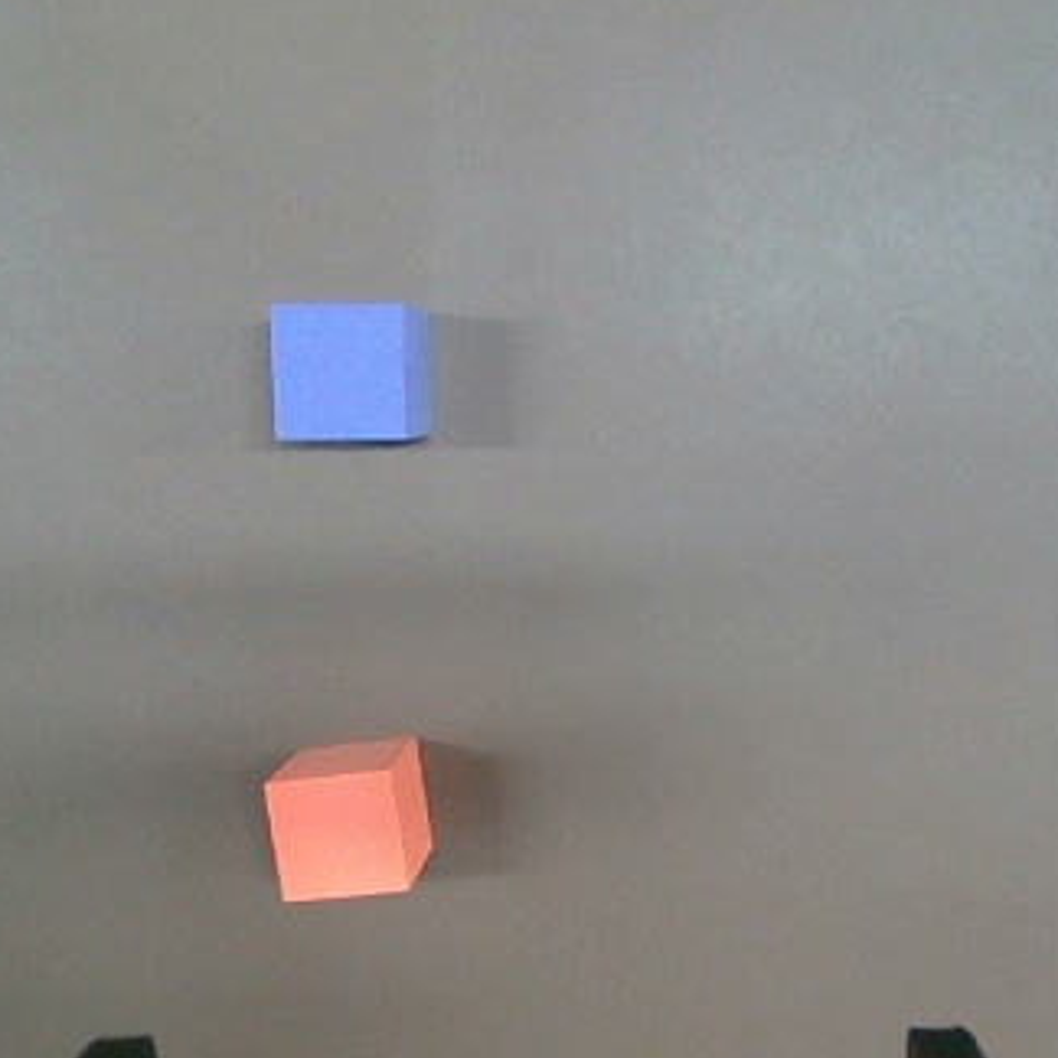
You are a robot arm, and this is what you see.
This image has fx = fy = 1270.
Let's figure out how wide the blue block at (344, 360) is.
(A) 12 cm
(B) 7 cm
B
